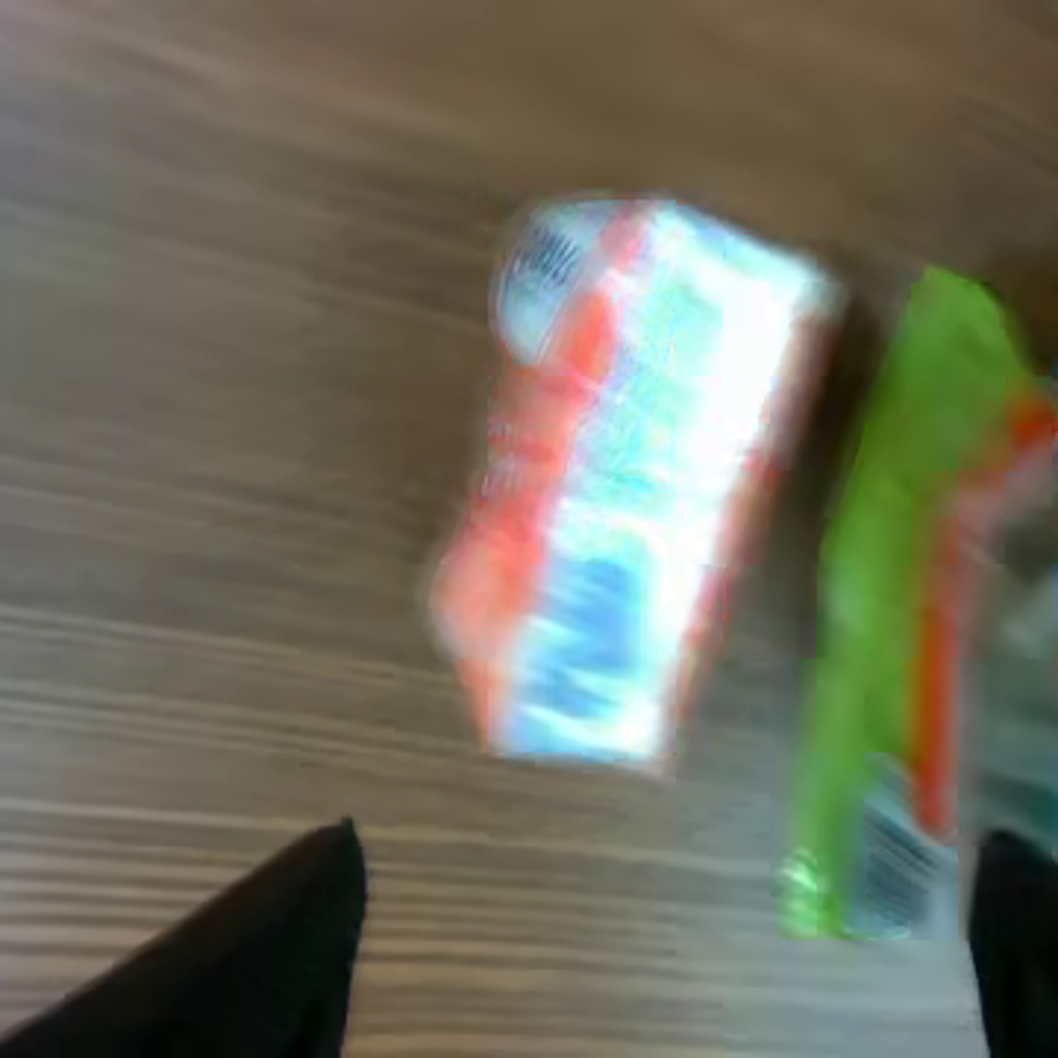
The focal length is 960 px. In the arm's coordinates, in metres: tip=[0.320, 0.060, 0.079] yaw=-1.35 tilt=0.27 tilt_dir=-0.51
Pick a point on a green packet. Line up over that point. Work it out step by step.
Green packet: pixel (906, 553)
Where the gripper would land: (582, 602)
Offset right in the picture ≈ 0.056 m
Offset up in the picture ≈ 0.012 m
Picture right, in the arm's axes = (cos(yaw), sin(yaw)) = (cos(-1.35), sin(-1.35)) = (0.219, -0.976)
Picture up, in the arm's axes = (-sin(yaw), cos(yaw)) = (0.976, 0.219)
Move = offset right × picture right + offset up × picture up = 0.056 × (0.219, -0.976) + 0.012 × (0.976, 0.219) = (0.024, -0.052) m
Goal = tip + move = (0.320, 0.060) + (0.024, -0.052) = (0.344, 0.008) m
Distance to move = √(0.024² + (-0.052)²) = 0.057 m
Lined up before moving (within 0.02 m)? 0.057 ≥ 0.02, so no
